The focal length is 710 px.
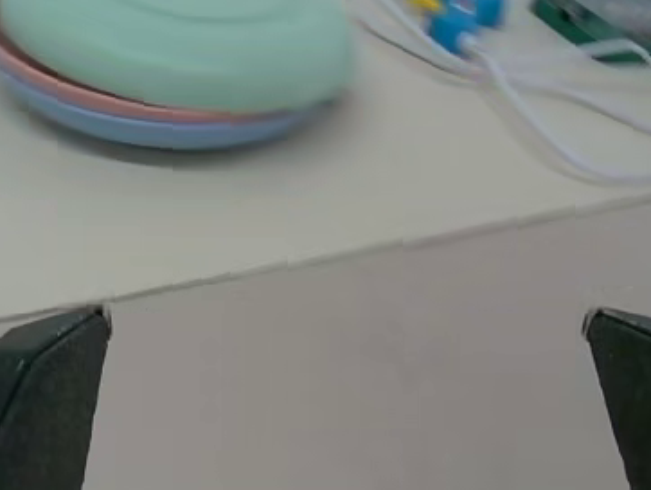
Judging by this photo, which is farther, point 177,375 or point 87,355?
point 177,375

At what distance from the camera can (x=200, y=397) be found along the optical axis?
0.238 meters

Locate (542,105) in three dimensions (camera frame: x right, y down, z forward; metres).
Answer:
(0.141, -0.091, 0.475)

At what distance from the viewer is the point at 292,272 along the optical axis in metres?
0.299

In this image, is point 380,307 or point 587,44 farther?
point 587,44

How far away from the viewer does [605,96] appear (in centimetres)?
50.6

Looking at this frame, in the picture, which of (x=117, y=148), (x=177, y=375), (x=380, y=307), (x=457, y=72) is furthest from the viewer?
(x=457, y=72)

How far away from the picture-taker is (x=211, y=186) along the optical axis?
336 millimetres

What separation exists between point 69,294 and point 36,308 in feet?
0.045

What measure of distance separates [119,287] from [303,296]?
0.073 meters

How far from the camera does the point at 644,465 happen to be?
0.085 meters

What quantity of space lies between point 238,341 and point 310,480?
0.063 m

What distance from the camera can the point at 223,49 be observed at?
0.331 meters

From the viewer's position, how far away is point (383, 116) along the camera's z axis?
0.422 m

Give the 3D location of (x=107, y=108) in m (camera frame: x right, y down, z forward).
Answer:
(-0.099, -0.061, 0.318)

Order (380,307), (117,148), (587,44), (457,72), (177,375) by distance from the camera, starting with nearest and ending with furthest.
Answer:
1. (177,375)
2. (380,307)
3. (117,148)
4. (457,72)
5. (587,44)

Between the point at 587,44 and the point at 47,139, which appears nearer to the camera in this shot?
the point at 47,139

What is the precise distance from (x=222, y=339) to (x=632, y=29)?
17.43 inches

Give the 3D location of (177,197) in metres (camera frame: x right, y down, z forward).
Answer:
(-0.068, -0.022, 0.325)

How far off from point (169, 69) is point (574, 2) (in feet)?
1.296

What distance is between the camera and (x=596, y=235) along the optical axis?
36.7 centimetres

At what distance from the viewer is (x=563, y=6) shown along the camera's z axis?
0.595 metres

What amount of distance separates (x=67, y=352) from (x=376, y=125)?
1.136 feet
